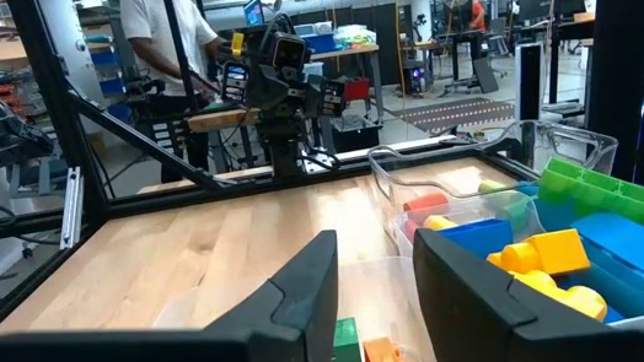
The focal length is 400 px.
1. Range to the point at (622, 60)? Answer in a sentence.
From the lens, the point at (622, 60) is about 168.2 cm away.
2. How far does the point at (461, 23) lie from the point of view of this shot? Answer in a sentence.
The point at (461, 23) sits 479.7 cm from the camera.
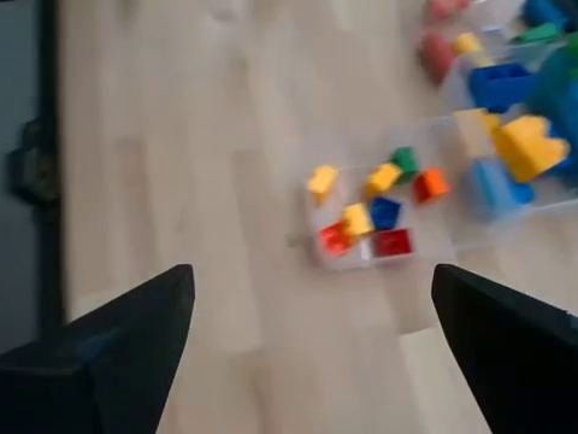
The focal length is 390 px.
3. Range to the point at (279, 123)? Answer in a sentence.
From the lens, the point at (279, 123) is about 49.0 cm away.
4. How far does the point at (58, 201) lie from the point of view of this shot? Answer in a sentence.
The point at (58, 201) sits 43.1 cm from the camera.
